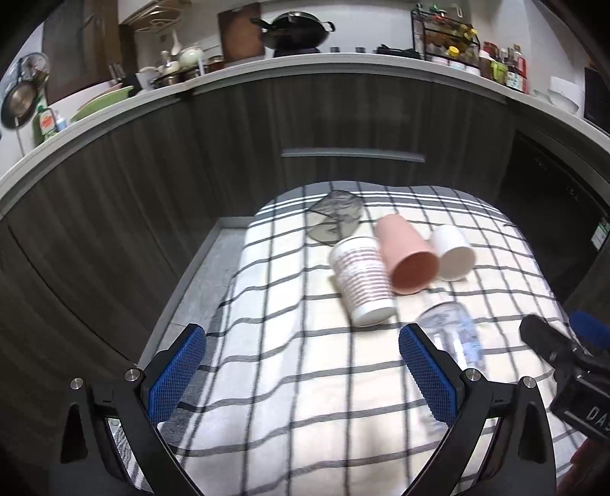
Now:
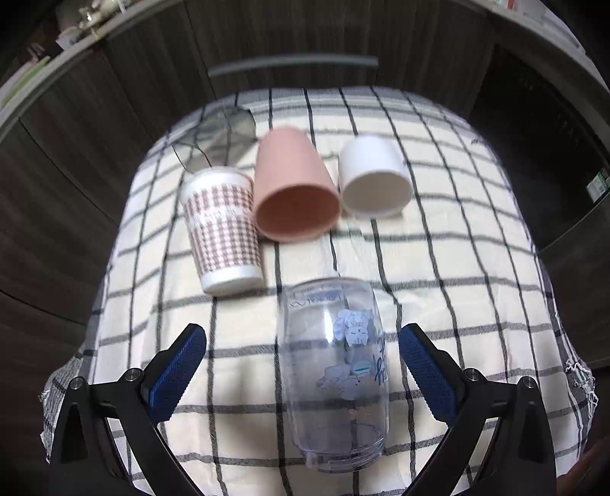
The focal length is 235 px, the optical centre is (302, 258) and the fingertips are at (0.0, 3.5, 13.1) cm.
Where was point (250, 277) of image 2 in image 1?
[394, 308]
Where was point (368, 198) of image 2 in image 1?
[450, 266]
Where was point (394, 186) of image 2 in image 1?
[466, 258]
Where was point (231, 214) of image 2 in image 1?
[378, 266]
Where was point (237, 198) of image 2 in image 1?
[379, 257]
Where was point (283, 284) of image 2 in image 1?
[401, 321]
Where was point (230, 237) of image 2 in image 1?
[378, 281]
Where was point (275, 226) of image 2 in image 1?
[399, 281]
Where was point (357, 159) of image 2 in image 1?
[443, 240]
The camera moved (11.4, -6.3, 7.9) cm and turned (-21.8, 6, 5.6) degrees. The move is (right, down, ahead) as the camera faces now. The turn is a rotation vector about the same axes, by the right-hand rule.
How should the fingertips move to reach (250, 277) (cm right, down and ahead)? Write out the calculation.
In image 1: (394, 308)
Lens distortion: too large to triangulate
Depth by eye ~ 17.0 cm
Right of the camera = (x - centre x) * depth / focal length = (250 - 302) * 17.0 / 235 = -3.8 cm
Down from the camera = (y - centre y) * depth / focal length = (277 - 258) * 17.0 / 235 = 1.4 cm
Offset = (right, down, depth) - fingertips = (-3.8, 1.4, 17.0) - (0.0, 3.5, 13.1) = (-3.8, -2.1, 3.9) cm
Between the fingers? no
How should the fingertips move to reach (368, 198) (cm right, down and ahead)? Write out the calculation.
In image 1: (450, 266)
Lens distortion: too large to triangulate
Depth by eye ~ 20.3 cm
Right of the camera ~ 6.0 cm
Down from the camera ~ -5.5 cm
Offset = (right, down, depth) - fingertips = (6.0, -5.5, 20.3) - (0.0, 3.5, 13.1) = (6.0, -9.0, 7.2) cm
Between the fingers? no
